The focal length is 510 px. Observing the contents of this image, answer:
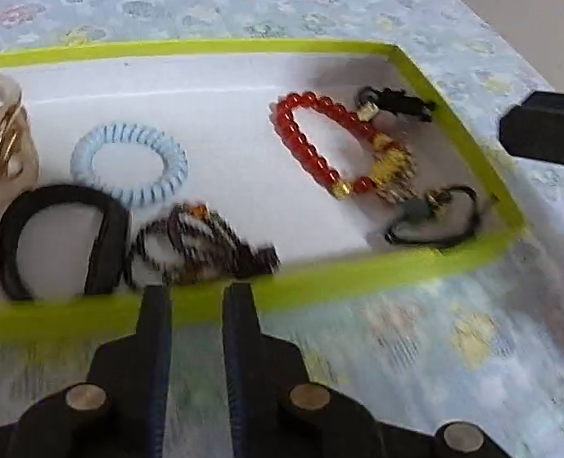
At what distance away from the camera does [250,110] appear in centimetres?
28.1

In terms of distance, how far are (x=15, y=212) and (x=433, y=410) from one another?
19.2cm

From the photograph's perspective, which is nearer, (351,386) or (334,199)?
(351,386)

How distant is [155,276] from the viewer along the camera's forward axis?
0.667ft

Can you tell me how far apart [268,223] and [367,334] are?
0.069m

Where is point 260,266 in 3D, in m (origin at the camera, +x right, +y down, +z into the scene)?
(-0.008, 0.014, 0.192)

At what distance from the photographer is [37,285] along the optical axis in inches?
7.30

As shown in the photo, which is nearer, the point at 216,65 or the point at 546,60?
the point at 216,65

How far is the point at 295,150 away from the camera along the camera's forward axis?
0.263m

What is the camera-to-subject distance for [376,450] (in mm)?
72

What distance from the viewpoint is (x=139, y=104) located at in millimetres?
265

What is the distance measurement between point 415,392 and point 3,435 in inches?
6.57

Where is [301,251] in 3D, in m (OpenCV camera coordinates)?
(0.009, 0.010, 0.229)

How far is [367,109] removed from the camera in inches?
11.30

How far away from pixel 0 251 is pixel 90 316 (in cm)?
5.0

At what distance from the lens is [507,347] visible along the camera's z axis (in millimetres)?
222

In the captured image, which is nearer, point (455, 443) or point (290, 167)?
point (455, 443)

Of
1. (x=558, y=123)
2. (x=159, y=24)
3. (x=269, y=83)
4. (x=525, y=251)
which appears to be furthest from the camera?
(x=159, y=24)

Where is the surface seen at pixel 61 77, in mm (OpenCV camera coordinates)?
(-118, -81, 245)

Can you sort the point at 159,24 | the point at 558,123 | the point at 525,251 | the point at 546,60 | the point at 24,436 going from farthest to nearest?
the point at 546,60
the point at 159,24
the point at 525,251
the point at 558,123
the point at 24,436

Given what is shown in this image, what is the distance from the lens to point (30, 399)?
0.159 m

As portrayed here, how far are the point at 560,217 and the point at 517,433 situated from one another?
0.497 feet

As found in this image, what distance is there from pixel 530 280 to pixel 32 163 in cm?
26.1
